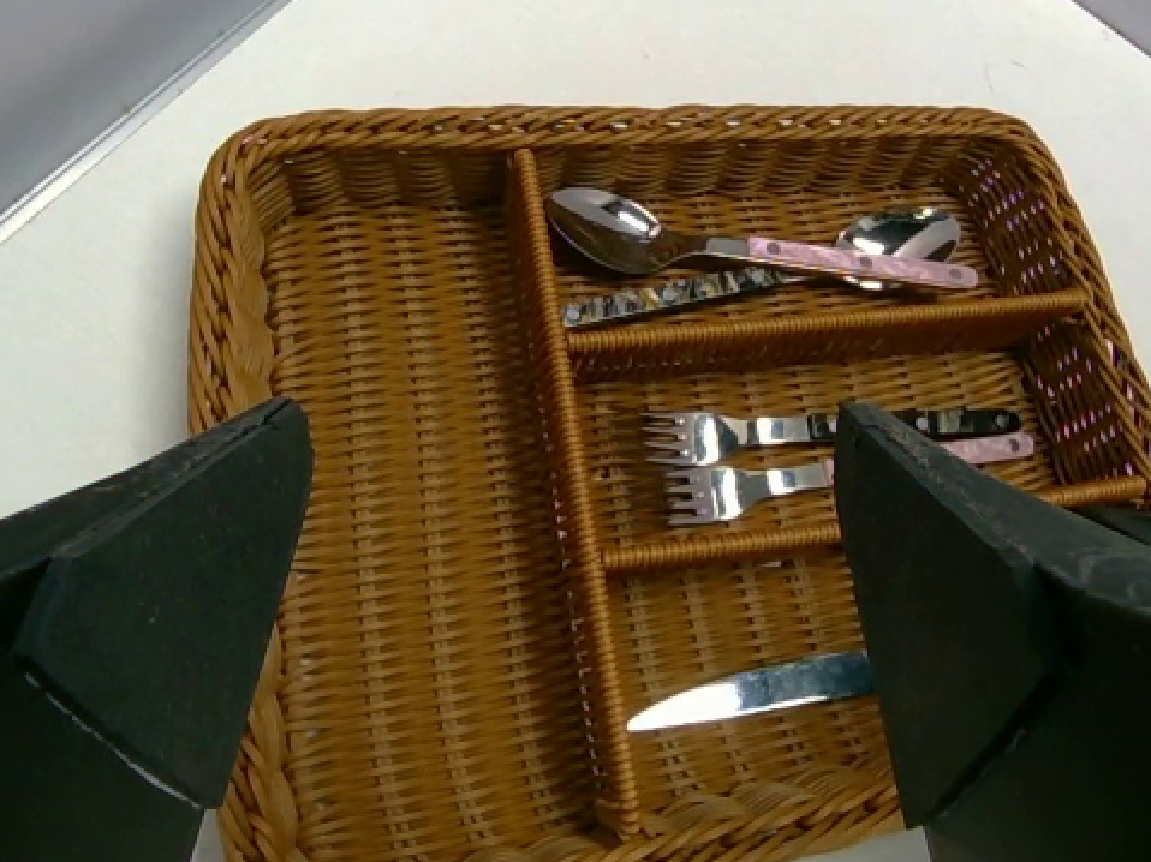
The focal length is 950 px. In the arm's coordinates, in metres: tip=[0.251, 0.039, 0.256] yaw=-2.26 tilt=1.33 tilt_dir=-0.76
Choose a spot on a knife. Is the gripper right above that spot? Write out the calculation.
Knife: at (842, 673)
Spot straight below the gripper: (408, 613)
Offset right in the image ≈ 0.180 m
Offset up in the image ≈ -0.017 m
Image right, in the arm's axes = (cos(yaw), sin(yaw)) = (cos(-2.26), sin(-2.26)) = (-0.636, -0.772)
Image up, in the arm's axes = (-sin(yaw), cos(yaw)) = (0.772, -0.636)
Move = offset right × image right + offset up × image up = 0.180 × (-0.636, -0.772) + (-0.017) × (0.772, -0.636) = (-0.128, -0.128) m
Target = tip + move = (0.251, 0.039) + (-0.128, -0.128) = (0.123, -0.089) m
Distance to move = √((-0.128)² + (-0.128)²) = 0.181 m
Lined up (within 0.02 m)? 0.181 ≥ 0.02, so no
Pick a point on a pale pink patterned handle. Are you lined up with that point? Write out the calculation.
Pale pink patterned handle: at (798, 258)
Spot straight below the gripper: (408, 613)
Offset right in the image ≈ 0.162 m
Offset up in the image ≈ 0.163 m
Image right, in the arm's axes = (cos(yaw), sin(yaw)) = (cos(-2.26), sin(-2.26)) = (-0.636, -0.772)
Image up, in the arm's axes = (-sin(yaw), cos(yaw)) = (0.772, -0.636)
Move = offset right × image right + offset up × image up = 0.162 × (-0.636, -0.772) + 0.163 × (0.772, -0.636) = (0.023, -0.229) m
Target = tip + move = (0.251, 0.039) + (0.023, -0.229) = (0.274, -0.190) m
Distance to move = √(0.023² + (-0.229)²) = 0.230 m
Lined up (within 0.02 m)? 0.230 ≥ 0.02, so no
